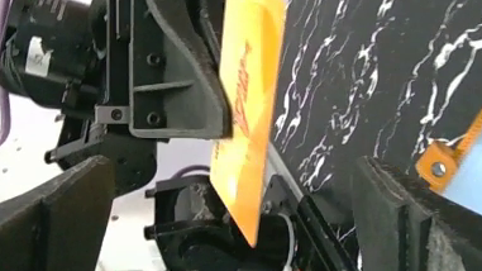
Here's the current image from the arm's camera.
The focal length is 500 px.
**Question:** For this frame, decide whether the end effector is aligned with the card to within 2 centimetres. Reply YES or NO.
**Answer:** YES

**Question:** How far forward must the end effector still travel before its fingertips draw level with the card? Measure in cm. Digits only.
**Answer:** 3.1

